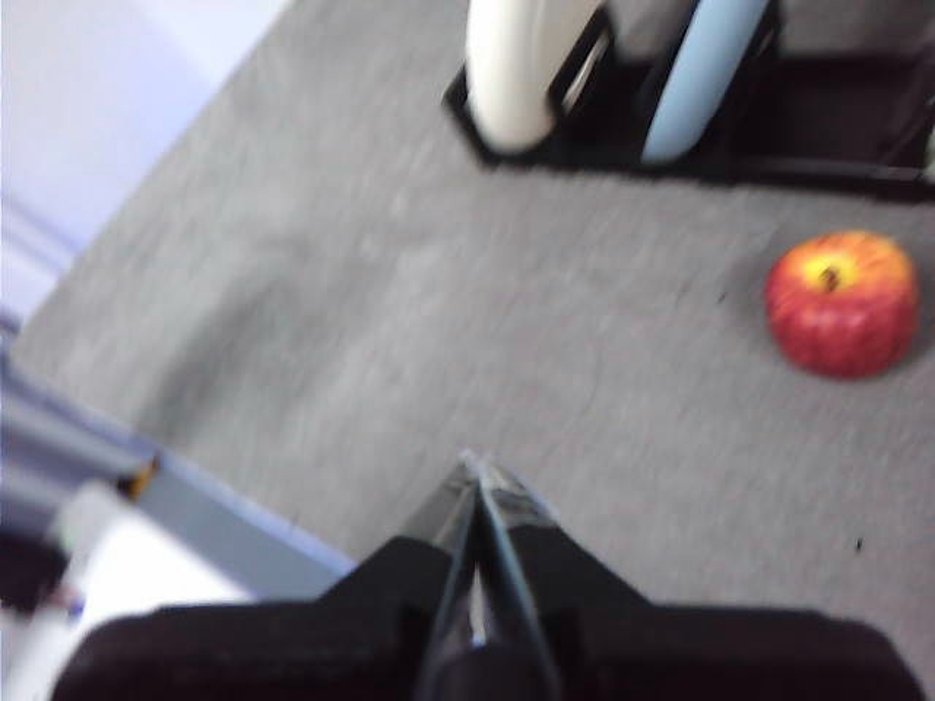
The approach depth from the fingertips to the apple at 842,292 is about 19.4 centimeters.
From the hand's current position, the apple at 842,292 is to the right.
